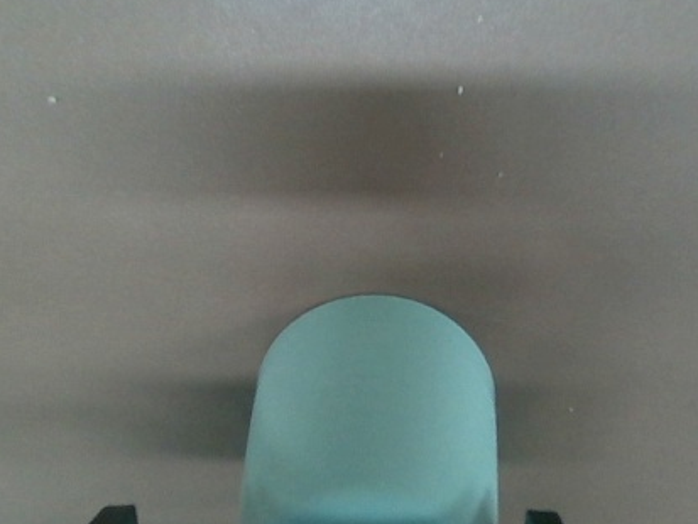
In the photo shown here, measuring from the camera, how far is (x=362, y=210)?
188mm

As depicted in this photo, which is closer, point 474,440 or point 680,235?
point 474,440

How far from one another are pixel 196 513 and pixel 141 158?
4.91 inches

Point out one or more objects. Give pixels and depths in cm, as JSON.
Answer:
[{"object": "pale green cup", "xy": [369, 507], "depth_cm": 12.7}]

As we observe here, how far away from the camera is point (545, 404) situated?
0.205m

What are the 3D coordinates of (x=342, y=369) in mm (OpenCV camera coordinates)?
(-2, 28, 172)

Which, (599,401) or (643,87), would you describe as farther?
(599,401)

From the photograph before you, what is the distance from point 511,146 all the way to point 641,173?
3.7cm

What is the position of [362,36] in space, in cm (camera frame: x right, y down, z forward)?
(0.4, -5.9, 17.2)

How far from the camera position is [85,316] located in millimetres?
206

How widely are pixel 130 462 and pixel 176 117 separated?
11.9cm

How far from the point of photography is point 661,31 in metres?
0.166

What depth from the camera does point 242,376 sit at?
210mm

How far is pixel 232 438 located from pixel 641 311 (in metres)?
0.137

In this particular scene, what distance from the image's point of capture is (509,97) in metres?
0.174

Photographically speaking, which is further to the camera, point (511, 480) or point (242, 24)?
point (511, 480)

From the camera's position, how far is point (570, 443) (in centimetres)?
20.9

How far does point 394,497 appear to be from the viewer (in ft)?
0.424
